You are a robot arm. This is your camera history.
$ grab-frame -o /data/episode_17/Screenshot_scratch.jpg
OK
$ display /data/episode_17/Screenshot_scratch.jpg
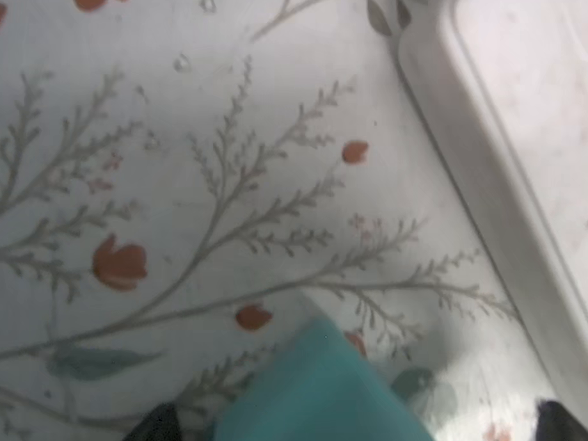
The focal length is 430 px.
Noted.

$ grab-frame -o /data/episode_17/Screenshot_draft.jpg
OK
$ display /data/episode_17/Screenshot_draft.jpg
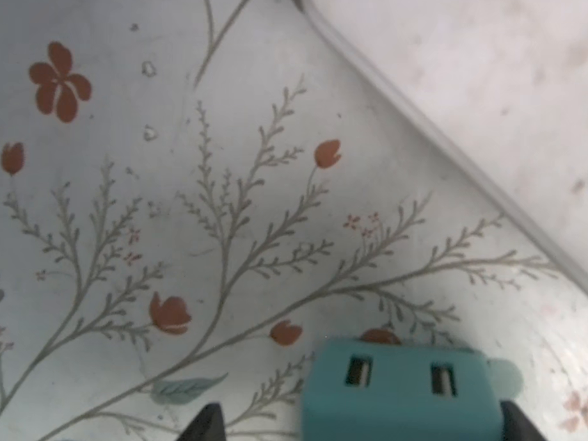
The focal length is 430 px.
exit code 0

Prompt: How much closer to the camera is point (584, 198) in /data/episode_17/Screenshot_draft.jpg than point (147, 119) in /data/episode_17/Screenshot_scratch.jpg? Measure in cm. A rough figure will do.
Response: 4

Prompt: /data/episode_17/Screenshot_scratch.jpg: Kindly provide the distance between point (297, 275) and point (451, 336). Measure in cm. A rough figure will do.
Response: 4

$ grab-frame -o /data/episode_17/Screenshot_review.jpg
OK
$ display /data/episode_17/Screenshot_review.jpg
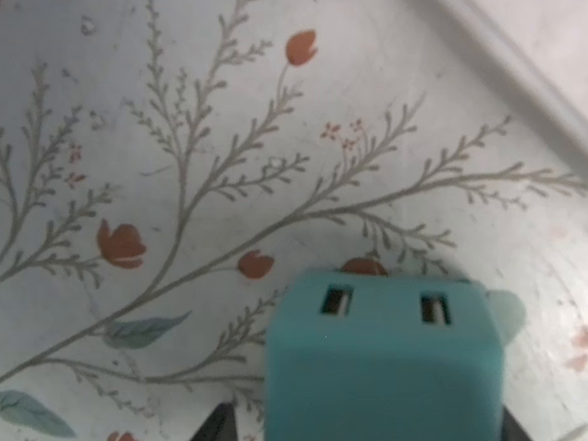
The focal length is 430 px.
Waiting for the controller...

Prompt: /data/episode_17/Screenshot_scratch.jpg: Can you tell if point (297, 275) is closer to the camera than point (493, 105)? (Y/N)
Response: N

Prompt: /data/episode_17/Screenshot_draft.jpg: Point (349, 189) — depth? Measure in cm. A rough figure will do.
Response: 10

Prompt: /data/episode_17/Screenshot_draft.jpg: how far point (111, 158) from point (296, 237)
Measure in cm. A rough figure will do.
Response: 5

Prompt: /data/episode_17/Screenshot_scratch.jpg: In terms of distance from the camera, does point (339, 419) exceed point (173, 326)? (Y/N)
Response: N

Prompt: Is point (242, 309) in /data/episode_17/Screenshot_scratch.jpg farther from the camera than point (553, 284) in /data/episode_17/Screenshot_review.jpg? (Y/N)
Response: Y

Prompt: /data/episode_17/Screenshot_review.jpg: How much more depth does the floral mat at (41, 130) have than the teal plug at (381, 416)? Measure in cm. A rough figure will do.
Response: 3

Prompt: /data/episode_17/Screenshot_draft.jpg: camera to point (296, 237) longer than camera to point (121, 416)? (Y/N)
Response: N

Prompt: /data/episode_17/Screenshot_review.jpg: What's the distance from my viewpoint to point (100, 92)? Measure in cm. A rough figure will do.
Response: 10

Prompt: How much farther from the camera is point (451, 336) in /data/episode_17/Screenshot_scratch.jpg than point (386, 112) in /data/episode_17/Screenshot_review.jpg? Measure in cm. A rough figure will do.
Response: 3

